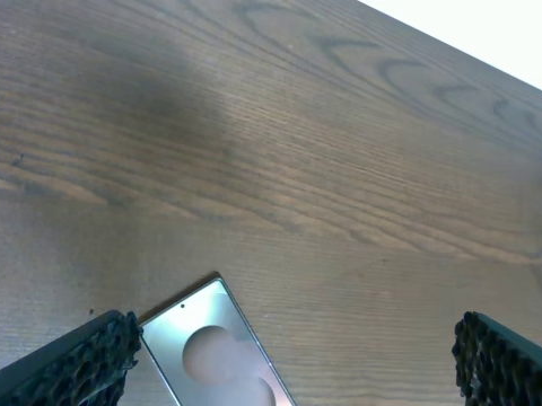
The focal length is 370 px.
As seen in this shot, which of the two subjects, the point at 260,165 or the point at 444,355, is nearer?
the point at 260,165

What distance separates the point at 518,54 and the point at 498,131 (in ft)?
0.48

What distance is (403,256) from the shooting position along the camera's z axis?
1.378ft

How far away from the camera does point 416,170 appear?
0.47 metres

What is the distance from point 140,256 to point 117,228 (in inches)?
1.16

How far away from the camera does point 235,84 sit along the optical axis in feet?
1.29

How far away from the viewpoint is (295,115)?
41.2 cm

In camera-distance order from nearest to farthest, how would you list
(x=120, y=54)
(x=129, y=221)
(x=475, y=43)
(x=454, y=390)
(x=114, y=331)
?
(x=114, y=331), (x=129, y=221), (x=120, y=54), (x=454, y=390), (x=475, y=43)

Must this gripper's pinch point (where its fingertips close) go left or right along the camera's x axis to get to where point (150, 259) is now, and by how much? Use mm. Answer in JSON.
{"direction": "left", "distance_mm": 106}

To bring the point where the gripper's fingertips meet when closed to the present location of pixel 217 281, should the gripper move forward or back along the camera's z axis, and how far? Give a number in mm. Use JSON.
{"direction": "forward", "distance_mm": 231}

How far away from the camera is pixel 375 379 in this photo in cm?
36.4

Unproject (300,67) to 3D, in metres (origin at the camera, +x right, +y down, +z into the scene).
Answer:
(0.036, -0.162, 0.434)

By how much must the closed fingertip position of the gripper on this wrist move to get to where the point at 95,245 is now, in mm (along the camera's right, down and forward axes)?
(-145, 0, 206)

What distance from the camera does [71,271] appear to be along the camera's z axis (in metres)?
0.29

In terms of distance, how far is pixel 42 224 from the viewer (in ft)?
0.95

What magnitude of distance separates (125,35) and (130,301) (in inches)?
9.72

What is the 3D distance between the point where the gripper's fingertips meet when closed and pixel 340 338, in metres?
0.29

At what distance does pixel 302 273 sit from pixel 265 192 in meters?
0.09

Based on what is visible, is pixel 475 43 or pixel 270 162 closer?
pixel 270 162

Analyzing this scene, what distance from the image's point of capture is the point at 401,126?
1.561 feet

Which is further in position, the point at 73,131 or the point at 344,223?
the point at 344,223

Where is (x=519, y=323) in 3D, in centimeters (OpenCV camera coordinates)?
(33.7, 16.3, 46.9)

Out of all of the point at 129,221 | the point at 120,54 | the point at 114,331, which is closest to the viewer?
the point at 114,331

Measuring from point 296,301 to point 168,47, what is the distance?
28.1 centimetres

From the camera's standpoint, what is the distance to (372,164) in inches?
17.25

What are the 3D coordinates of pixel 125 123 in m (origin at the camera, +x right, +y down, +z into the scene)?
(-0.128, -0.071, 0.336)

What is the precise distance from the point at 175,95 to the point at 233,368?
25.7 centimetres
